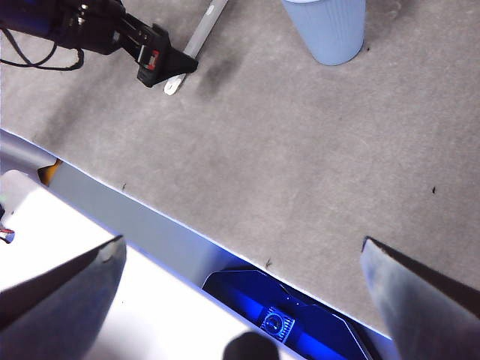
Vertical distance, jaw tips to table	19 cm
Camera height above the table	32 cm
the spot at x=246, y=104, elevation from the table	0 cm
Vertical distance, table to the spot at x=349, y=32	5 cm
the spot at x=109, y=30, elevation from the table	12 cm
